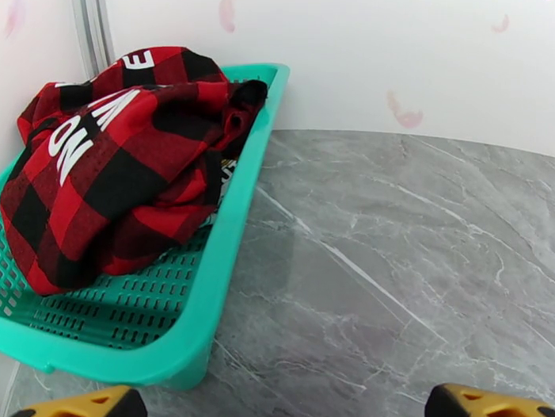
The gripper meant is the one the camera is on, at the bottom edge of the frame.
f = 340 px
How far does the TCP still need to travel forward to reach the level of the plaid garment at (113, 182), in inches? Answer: 4.2
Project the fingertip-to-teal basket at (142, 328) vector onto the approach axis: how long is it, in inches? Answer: 4.0
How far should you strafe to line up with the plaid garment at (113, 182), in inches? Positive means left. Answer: 3.9
